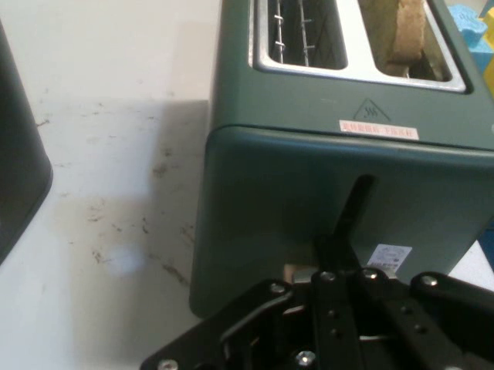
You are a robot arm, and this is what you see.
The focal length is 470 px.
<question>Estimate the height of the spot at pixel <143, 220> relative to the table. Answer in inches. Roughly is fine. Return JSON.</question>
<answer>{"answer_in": 0}</answer>
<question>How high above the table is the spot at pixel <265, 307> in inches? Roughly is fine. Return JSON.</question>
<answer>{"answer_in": 6}</answer>
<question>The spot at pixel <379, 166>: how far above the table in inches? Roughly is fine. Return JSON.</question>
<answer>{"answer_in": 6}</answer>
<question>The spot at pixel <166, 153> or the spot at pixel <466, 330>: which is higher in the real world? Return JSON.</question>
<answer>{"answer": "spot at pixel <466, 330>"}</answer>
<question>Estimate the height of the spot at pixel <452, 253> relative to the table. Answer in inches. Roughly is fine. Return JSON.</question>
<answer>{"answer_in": 4}</answer>
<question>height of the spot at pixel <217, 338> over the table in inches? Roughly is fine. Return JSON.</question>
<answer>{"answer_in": 6}</answer>
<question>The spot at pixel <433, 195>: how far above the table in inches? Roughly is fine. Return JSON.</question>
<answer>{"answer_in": 5}</answer>
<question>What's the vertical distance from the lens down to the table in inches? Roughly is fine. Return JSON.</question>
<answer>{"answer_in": 11}</answer>
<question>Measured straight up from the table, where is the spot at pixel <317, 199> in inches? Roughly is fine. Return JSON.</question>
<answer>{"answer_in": 5}</answer>
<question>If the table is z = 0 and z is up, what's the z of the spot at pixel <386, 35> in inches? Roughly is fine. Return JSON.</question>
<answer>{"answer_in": 6}</answer>
